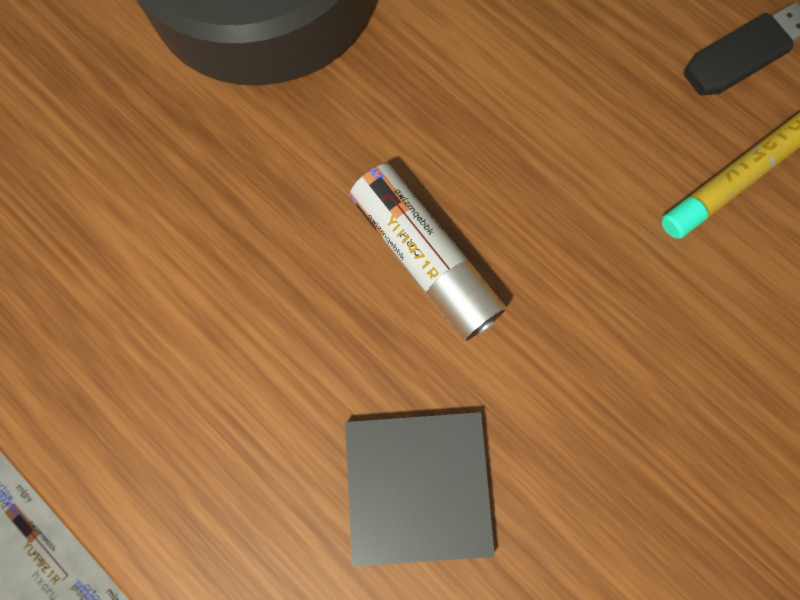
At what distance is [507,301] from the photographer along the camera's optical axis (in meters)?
0.236

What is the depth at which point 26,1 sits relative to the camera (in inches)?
10.63

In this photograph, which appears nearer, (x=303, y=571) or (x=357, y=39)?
(x=303, y=571)

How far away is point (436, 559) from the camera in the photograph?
0.700 feet

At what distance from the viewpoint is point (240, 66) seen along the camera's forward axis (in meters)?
0.241

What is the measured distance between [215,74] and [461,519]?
180 mm

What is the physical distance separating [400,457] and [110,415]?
0.331ft

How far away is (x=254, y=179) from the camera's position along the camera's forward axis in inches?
9.83

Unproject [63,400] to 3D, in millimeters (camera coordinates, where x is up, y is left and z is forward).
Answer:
(-35, 116, 234)

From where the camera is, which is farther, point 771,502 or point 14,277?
point 14,277

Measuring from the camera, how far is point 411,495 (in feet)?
0.715

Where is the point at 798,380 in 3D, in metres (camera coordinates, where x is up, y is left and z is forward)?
(-0.027, -0.134, 0.227)

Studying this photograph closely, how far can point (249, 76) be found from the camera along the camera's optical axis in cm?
24.8

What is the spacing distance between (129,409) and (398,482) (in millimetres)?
96

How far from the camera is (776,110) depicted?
0.249m

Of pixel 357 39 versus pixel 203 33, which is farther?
pixel 357 39

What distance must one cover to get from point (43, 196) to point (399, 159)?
133mm

